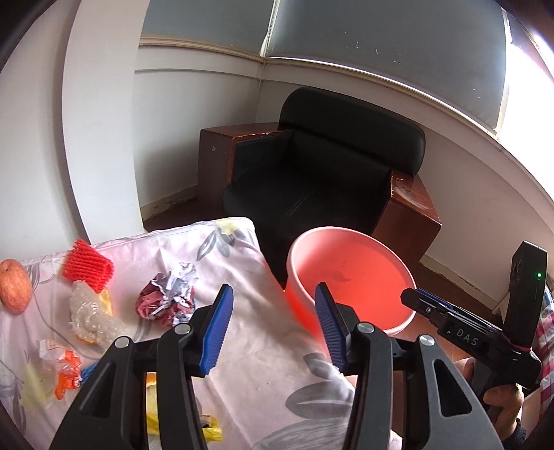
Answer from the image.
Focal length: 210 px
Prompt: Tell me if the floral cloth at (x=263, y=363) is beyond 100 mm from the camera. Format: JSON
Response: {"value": true}

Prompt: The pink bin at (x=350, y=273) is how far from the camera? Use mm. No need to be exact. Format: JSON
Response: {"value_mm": 433}

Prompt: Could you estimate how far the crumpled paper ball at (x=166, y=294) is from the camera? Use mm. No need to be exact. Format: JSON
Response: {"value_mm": 221}

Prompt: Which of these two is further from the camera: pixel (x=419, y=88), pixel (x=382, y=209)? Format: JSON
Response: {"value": "pixel (x=419, y=88)"}

